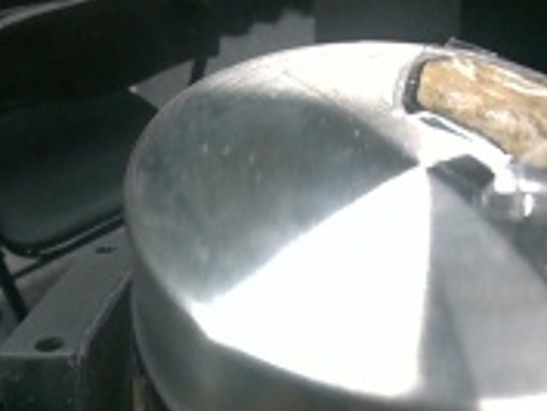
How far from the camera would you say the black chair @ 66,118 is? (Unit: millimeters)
approximately 1225 mm
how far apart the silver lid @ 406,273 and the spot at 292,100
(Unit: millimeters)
approximately 27 mm
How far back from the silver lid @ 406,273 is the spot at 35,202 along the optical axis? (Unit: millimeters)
approximately 977 mm
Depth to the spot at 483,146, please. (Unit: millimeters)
approximately 71 mm
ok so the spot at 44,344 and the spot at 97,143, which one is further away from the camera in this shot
the spot at 97,143
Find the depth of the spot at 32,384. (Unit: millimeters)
approximately 73 mm
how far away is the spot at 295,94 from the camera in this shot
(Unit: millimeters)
approximately 79 mm
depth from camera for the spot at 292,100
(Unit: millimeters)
approximately 78 mm
